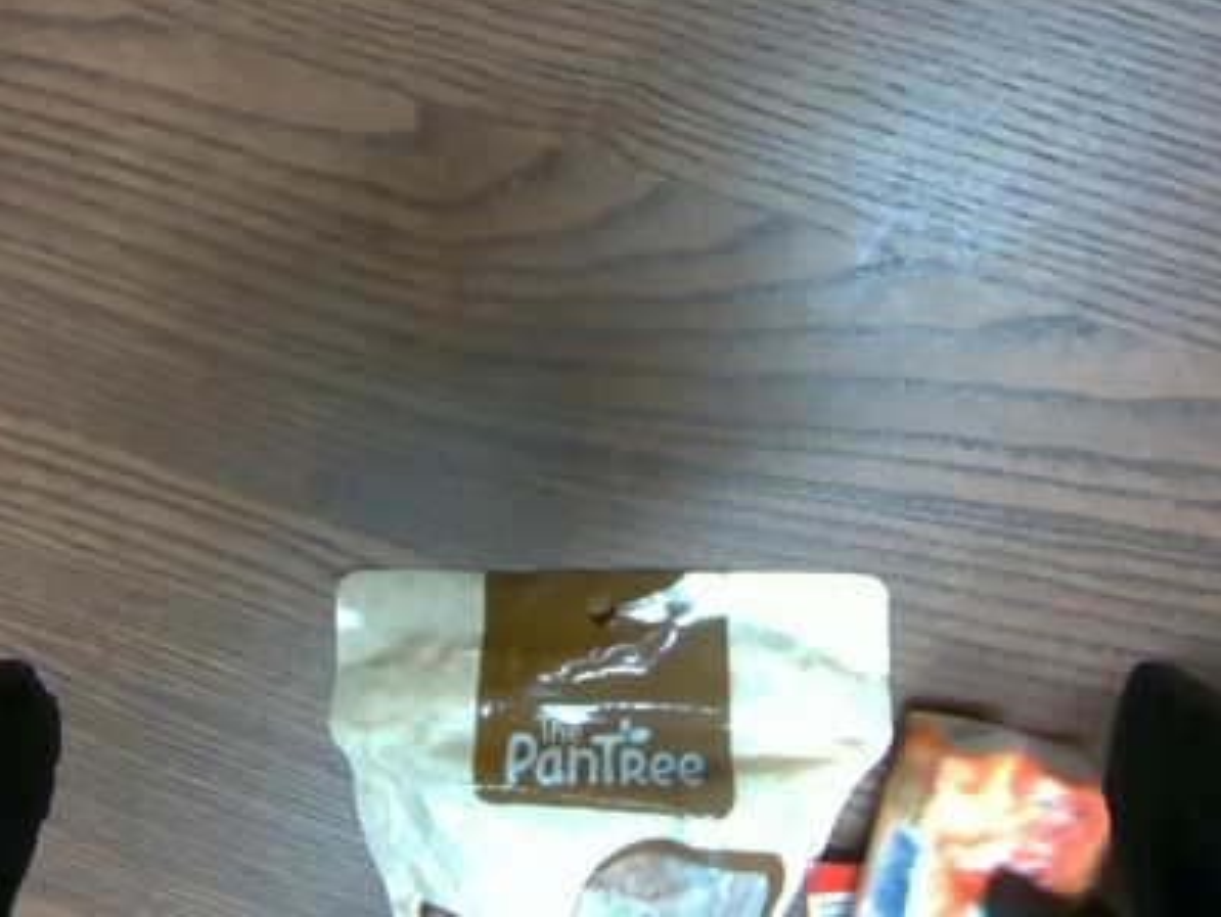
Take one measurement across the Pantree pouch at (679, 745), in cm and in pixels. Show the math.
Actual size ≈ 15.8 cm
Edge pixels: (342, 745), (885, 745)
Size in the image = 885 - 342 = 543 px
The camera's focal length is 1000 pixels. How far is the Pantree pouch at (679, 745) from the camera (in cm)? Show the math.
Distance from the camera = focal length × actual size / size in the image = 1000 × 15.8 / 543 = 29.1 cm
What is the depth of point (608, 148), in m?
0.27
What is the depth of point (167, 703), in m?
0.31
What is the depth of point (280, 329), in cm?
28.3
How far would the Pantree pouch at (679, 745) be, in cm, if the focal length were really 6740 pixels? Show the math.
Distance from the camera = focal length × actual size / size in the image = 6740 × 15.8 / 543 = 196.1 cm
